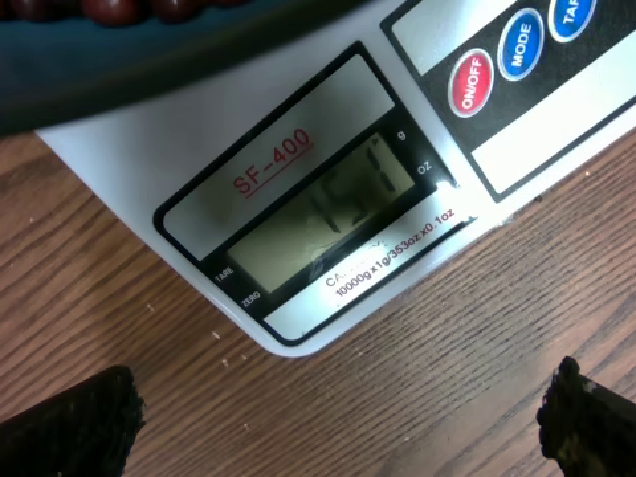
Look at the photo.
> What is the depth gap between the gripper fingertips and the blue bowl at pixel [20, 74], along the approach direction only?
approx. 0.034 meters
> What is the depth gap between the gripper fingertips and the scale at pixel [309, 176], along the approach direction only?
approx. 0.035 meters
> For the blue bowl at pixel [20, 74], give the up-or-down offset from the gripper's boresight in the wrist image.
0.063 meters up
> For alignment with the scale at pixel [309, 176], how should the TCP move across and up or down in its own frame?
0.010 meters left and 0.038 meters up
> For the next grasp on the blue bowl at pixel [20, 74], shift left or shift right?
left
